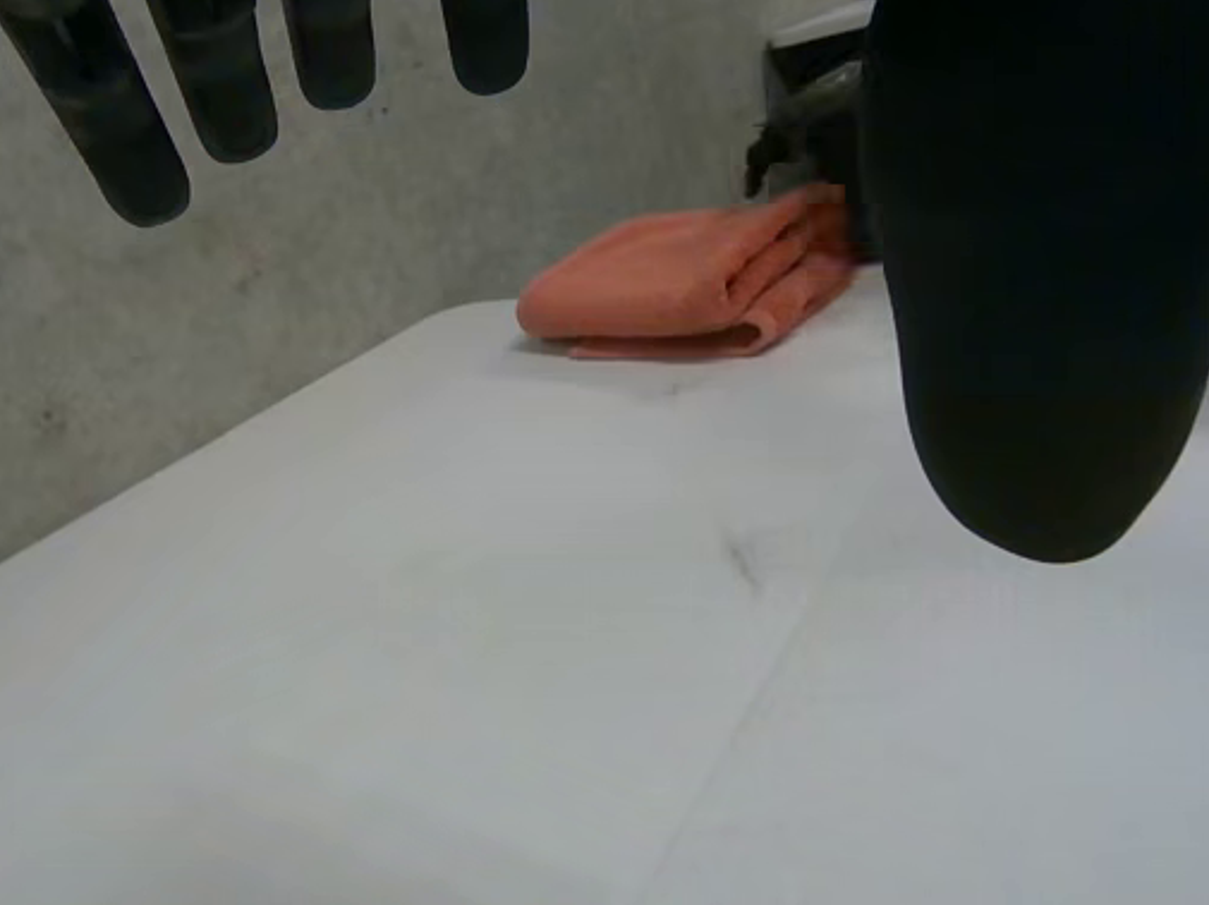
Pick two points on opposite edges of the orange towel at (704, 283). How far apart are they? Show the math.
Real span ≈ 25.0 cm
Edges: (521, 319), (850, 256)
Apparent span = √((850 - 521)² + (319 - 256)²) = 335 px
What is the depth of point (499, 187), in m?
1.077
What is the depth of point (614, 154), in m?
1.271
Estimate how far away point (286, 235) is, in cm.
84.0
